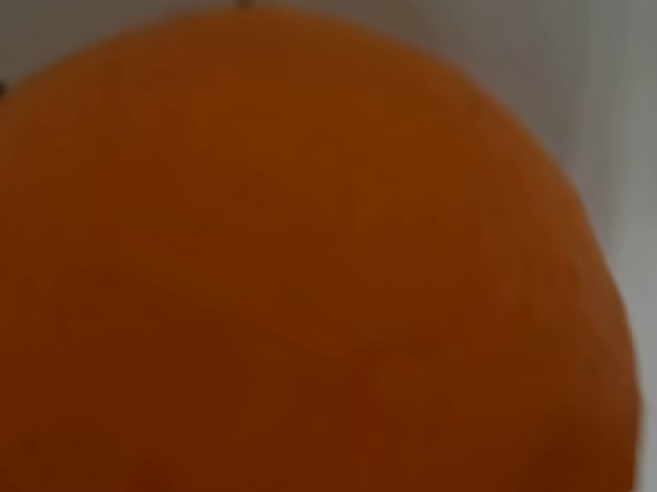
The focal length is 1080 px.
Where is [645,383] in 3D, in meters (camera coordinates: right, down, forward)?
(0.045, 0.019, 0.161)

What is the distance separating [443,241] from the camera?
0.313 feet

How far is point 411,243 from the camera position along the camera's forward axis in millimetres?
94

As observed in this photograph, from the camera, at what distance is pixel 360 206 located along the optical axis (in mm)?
94

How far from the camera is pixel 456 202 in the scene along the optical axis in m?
0.098

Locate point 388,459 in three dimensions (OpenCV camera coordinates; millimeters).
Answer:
(5, 17, 90)

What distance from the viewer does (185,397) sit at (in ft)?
0.286

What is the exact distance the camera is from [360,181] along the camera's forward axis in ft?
0.310

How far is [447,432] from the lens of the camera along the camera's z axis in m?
0.092

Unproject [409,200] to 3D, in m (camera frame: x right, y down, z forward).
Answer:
(0.007, -0.004, 0.095)

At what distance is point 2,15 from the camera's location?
5.12 inches

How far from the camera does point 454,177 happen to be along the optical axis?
9.9 centimetres

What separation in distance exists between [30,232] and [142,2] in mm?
49
